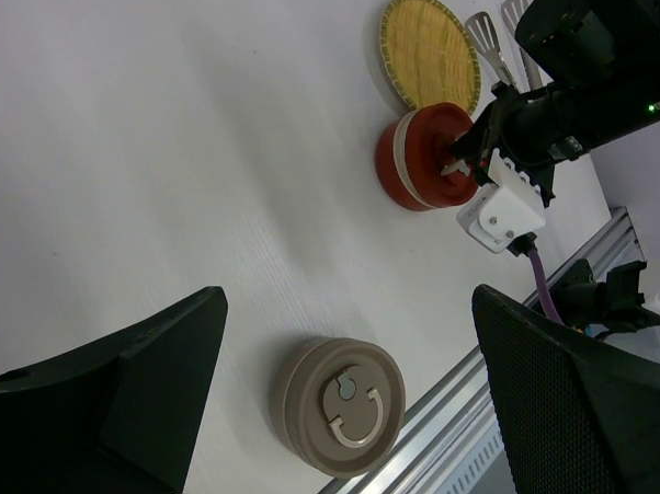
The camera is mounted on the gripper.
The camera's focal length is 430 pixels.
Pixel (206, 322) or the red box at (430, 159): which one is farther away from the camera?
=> the red box at (430, 159)
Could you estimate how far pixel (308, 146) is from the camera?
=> 451 mm
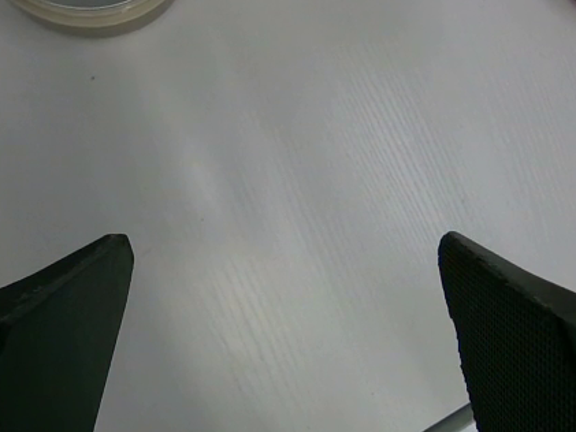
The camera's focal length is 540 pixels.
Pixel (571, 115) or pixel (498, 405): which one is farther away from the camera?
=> pixel (571, 115)
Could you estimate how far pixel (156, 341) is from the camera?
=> 324 mm
